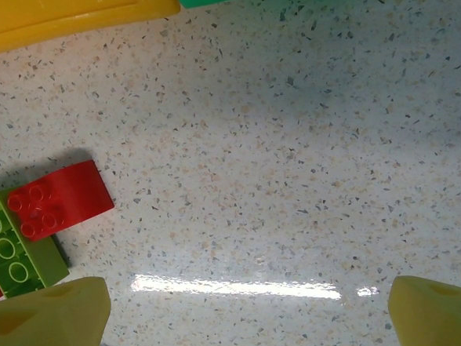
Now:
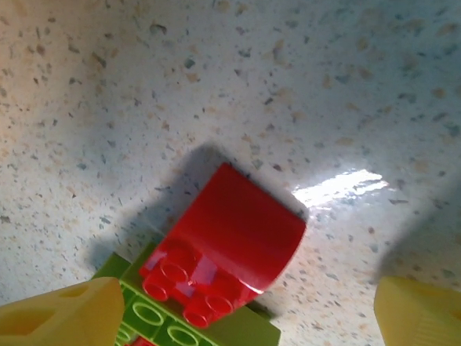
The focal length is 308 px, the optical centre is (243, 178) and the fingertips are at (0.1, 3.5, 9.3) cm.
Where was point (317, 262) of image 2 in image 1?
[110, 231]
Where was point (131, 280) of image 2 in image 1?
[0, 195]
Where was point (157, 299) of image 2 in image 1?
[12, 209]
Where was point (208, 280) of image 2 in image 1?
[50, 207]
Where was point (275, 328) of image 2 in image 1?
[67, 270]
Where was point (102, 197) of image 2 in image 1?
[8, 148]
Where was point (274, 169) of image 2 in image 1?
[112, 173]
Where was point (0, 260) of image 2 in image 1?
out of view
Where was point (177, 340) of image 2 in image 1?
out of view
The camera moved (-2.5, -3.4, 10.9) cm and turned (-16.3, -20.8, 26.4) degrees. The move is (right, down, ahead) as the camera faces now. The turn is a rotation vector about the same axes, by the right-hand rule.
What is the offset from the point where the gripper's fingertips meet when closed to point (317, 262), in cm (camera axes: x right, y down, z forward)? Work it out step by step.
Same point in image 1: (110, 231)
Lens distortion: small
Without the rotation = (110, 231) rotated by (16.3, 20.8, -26.4) degrees = (242, 168)
Parallax in y = 168 - 262 = -94 px
Pixels from centre = 168 - 178 = -10 px
Depth = (focal length * move down - pixels from centre * move ahead) / parallax = (308 * (-3.4) - (-10) * 10.9) / (-94) = (-1047.2 - (-109)) / (-94) = -938.2 / (-94) = 10.0 cm
Right of the camera = (x - centre x) * depth / focal length = (317 - 243) * 10.0 / 308 = 2.4 cm
Down from the camera = (y - centre y) * depth / focal length = (262 - 178) * 10.0 / 308 = 2.7 cm
Offset = (right, down, depth) - fingertips = (2.4, 2.7, 10.0) - (0.1, 3.5, 9.3) = (2.3, -0.8, 0.7) cm
Between the fingers? maybe
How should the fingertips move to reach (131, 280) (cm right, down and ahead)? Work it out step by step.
Same point in image 1: (0, 195)
Lens distortion: small
Without the rotation = (0, 195) rotated by (16.3, 20.8, -26.4) degrees = (153, 178)
Parallax in y = 178 - 280 = -102 px
Pixels from centre = 178 - 178 = 0 px
Depth = (focal length * move down - pixels from centre * move ahead) / parallax = (308 * (-3.4) - 0 * 10.9) / (-102) = (-1047.2 - 0) / (-102) = -1047.2 / (-102) = 10.3 cm
Right of the camera = (x - centre x) * depth / focal length = (131 - 243) * 10.3 / 308 = -3.7 cm
Down from the camera = (y - centre y) * depth / focal length = (280 - 178) * 10.3 / 308 = 3.4 cm
Offset = (right, down, depth) - fingertips = (-3.7, 3.4, 10.3) - (0.1, 3.5, 9.3) = (-3.8, -0.1, 1.0) cm
Between the fingers? maybe
